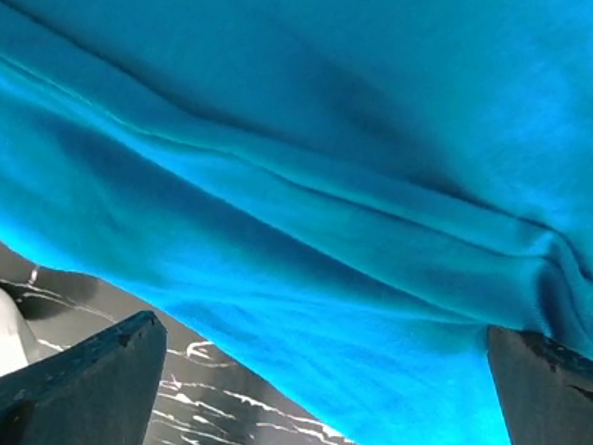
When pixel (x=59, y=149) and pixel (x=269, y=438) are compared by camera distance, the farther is pixel (x=269, y=438).
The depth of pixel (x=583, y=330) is 127 mm.
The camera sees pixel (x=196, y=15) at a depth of 107 mm.
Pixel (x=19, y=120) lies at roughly 131 mm from the camera.
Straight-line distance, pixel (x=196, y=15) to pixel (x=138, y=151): 34 mm.
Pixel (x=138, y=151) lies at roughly 127 mm from the camera.
